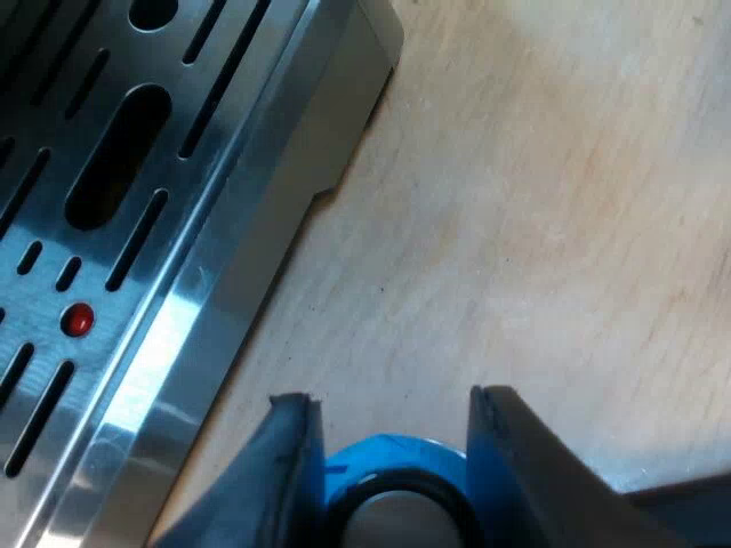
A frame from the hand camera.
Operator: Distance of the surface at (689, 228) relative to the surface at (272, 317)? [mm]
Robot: 159 mm
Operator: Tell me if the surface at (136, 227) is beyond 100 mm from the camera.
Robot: yes
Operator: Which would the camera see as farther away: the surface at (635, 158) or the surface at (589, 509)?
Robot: the surface at (635, 158)
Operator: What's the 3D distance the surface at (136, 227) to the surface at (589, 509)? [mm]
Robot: 181 mm
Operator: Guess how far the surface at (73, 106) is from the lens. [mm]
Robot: 245 mm
